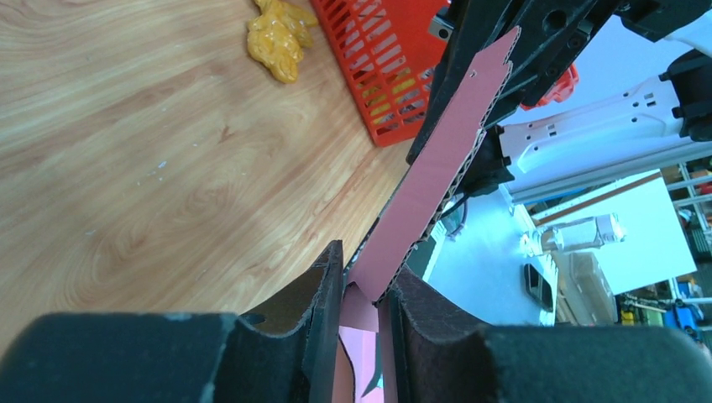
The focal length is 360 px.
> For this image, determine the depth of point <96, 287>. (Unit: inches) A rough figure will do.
10 in
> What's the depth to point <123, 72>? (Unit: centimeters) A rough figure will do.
31 cm
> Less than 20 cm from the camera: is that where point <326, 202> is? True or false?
false
